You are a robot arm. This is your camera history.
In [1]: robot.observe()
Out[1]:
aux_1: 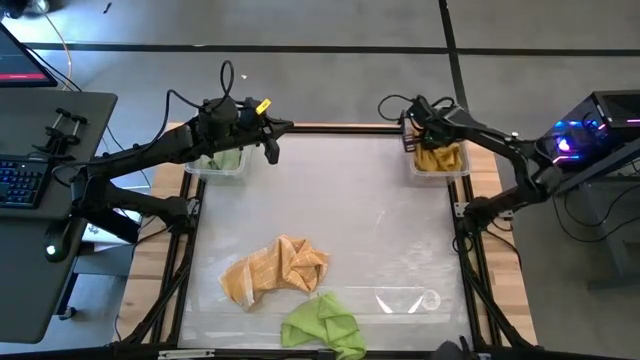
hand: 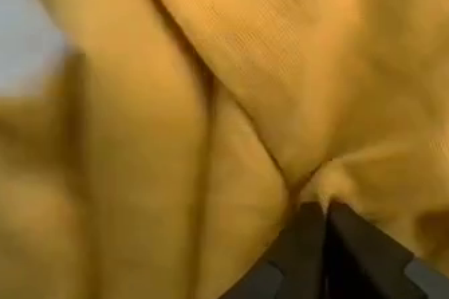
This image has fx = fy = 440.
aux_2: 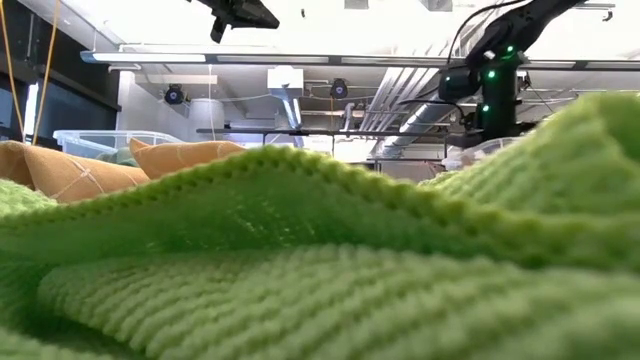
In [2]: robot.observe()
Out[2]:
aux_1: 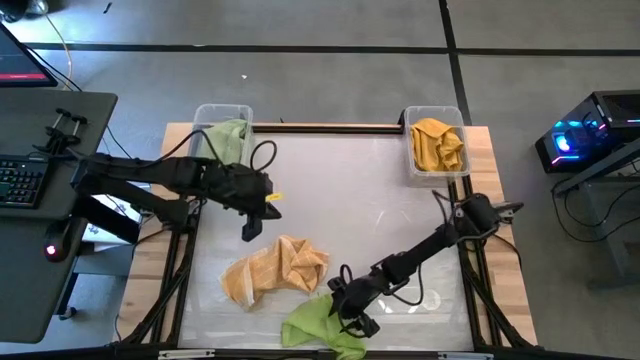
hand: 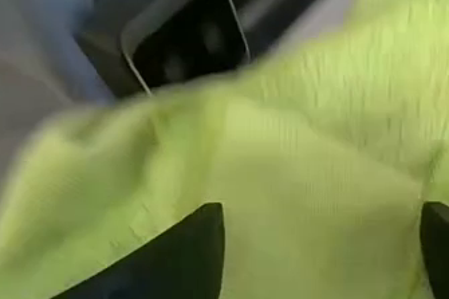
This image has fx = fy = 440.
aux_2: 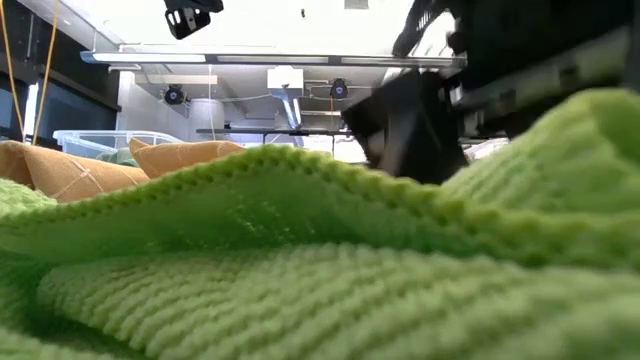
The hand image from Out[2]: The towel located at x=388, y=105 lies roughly 4cm from the fingertips.
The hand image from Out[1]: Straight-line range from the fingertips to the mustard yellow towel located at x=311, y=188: 1cm.
